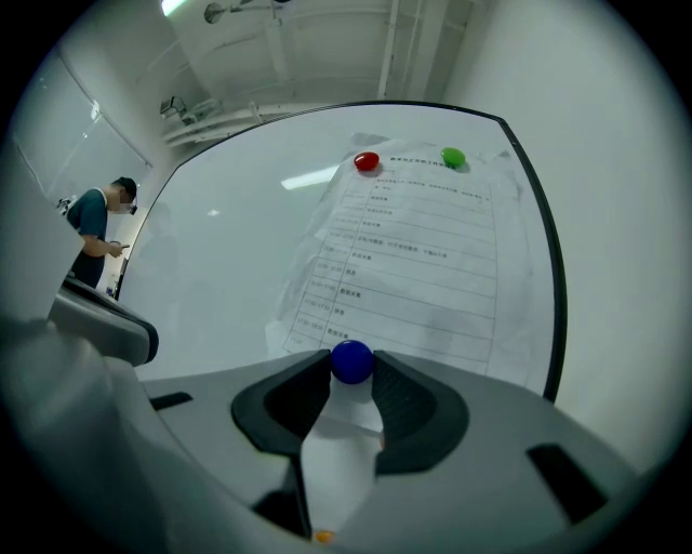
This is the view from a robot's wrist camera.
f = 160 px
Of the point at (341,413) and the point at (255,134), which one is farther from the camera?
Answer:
the point at (255,134)
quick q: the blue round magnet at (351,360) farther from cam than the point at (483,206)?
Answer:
no
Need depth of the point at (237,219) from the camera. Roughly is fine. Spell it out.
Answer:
one hundred ninety millimetres
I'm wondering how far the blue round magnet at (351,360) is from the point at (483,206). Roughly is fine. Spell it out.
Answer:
one hundred eighty-one millimetres
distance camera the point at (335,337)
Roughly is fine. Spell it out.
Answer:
one hundred sixteen millimetres
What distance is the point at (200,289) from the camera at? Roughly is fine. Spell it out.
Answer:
one hundred sixty-eight millimetres
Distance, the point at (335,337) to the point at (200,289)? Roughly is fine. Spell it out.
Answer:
one hundred ninety-four millimetres
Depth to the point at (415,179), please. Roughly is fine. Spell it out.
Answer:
one hundred fifty-one millimetres
